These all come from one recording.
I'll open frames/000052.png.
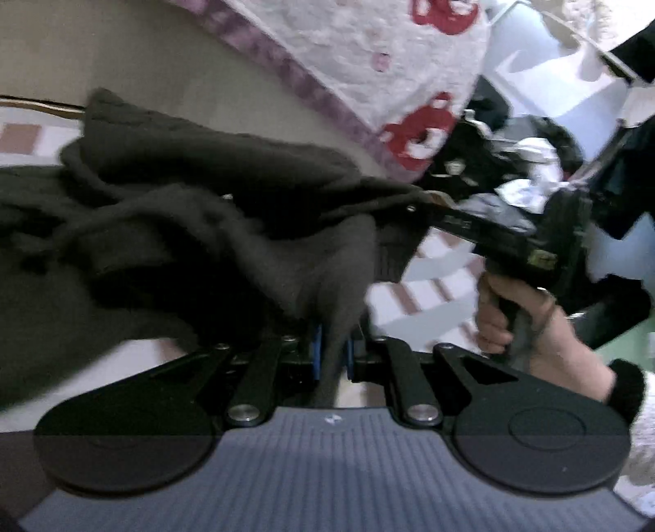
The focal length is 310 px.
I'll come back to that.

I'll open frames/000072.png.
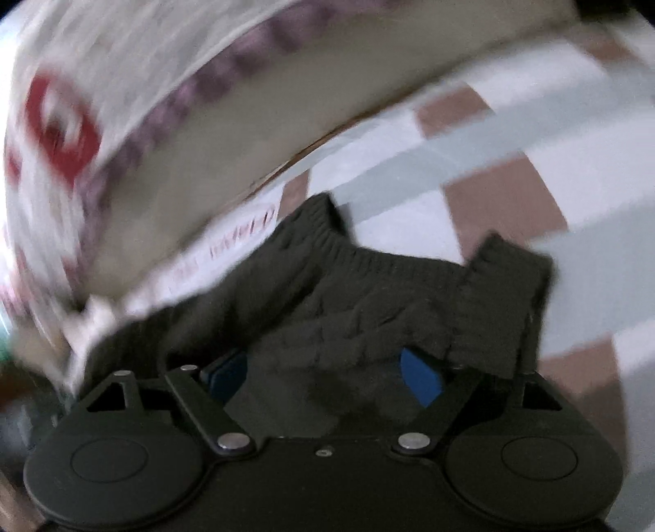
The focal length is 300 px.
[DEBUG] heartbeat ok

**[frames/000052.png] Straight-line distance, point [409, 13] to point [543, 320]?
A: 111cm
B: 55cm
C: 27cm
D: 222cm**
B

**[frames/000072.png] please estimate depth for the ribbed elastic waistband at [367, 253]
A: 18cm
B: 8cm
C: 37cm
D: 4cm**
A

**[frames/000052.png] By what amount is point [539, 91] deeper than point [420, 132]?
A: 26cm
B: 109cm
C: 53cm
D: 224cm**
A

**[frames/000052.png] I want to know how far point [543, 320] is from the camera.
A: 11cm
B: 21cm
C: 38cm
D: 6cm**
B

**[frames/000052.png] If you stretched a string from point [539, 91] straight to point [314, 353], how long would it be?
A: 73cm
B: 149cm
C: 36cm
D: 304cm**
B

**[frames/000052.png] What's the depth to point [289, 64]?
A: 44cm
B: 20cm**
A

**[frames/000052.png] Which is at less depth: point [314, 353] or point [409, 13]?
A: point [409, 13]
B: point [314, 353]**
B

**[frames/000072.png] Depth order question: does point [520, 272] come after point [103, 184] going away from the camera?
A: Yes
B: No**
B

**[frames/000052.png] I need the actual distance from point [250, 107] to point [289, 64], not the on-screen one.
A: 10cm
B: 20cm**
A

